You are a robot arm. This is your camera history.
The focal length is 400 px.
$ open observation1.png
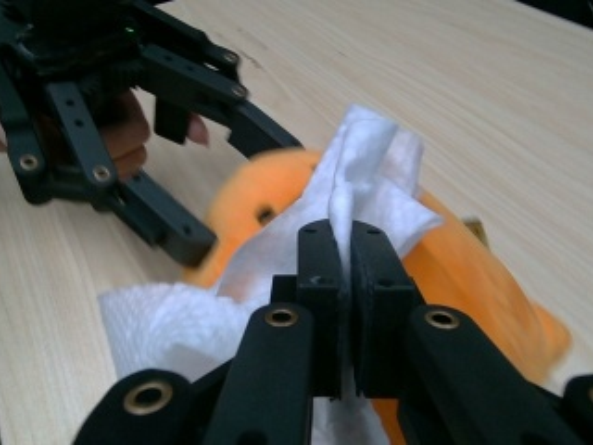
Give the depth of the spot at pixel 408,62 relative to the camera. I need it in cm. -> About 38.9 cm from the camera.
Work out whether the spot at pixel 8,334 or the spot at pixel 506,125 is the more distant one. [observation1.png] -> The spot at pixel 506,125 sits farther back.
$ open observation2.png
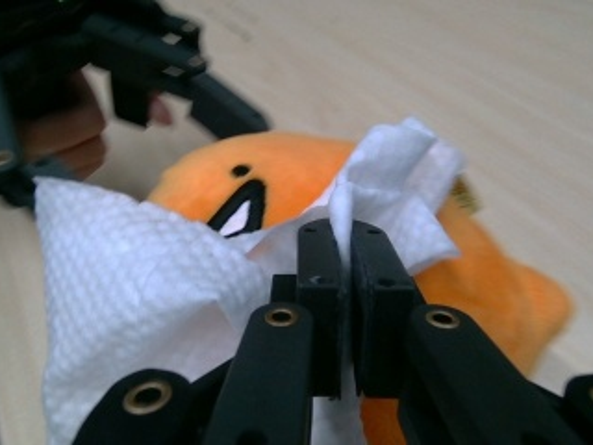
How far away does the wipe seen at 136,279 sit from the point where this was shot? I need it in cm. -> Estimated at 8.9 cm.
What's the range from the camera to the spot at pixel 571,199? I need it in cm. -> It's about 22.9 cm away.
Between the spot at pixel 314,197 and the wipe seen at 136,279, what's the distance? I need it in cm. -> 5.7 cm
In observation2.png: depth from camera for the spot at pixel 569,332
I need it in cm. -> Roughly 18.1 cm.
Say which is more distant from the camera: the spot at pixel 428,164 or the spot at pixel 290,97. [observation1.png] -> It's the spot at pixel 290,97.
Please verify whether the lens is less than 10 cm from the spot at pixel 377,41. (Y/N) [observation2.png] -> N
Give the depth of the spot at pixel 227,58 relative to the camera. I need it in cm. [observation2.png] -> Maybe 35.5 cm.
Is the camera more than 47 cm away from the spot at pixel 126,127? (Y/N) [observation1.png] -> N
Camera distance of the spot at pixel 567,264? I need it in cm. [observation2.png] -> Depth: 20.3 cm.
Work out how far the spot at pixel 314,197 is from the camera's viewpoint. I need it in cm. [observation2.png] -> 12.3 cm from the camera.
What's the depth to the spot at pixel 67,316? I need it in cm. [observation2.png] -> Depth: 9.3 cm.
